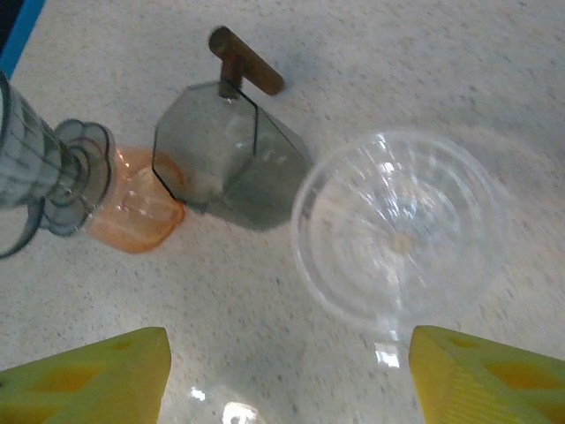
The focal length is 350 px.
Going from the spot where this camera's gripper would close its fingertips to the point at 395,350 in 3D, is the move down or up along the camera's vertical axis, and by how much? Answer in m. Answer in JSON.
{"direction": "down", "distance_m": 0.059}

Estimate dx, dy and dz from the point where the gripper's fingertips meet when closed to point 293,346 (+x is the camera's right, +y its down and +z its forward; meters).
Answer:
(0.006, 0.068, 0.176)

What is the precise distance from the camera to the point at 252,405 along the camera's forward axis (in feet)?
0.898

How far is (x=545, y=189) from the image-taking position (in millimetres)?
222

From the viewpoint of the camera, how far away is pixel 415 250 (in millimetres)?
246

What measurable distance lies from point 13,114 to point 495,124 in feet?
1.000

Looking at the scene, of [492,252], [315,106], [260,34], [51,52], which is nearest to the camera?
[492,252]

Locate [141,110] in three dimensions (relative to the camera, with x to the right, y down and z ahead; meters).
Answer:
(-0.159, -0.117, 0.385)

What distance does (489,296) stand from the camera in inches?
8.81

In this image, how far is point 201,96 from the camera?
0.739 feet

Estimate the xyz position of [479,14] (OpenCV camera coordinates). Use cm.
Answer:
(14.8, -15.2, 25.8)

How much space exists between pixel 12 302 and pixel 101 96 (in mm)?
271

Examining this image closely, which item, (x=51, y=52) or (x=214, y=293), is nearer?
(x=214, y=293)

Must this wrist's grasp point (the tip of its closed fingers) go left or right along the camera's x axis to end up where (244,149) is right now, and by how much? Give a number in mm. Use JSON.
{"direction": "left", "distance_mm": 24}

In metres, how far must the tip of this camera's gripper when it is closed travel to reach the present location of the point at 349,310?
0.094

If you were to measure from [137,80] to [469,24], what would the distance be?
1.114ft

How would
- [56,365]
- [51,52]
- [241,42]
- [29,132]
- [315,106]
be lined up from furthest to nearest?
[51,52], [315,106], [241,42], [29,132], [56,365]

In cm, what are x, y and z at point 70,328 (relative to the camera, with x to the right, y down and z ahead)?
(-22.9, 12.1, 36.7)

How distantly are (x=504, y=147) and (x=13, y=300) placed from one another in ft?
1.743

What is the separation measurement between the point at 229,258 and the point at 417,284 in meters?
0.155

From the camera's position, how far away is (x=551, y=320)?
0.685 ft

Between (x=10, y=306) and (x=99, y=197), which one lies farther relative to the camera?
(x=10, y=306)

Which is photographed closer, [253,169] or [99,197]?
[253,169]

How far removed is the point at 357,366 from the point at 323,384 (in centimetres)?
3.0

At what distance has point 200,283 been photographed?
1.028 ft

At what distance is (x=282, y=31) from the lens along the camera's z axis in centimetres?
32.7

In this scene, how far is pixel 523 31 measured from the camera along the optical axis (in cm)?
24.4
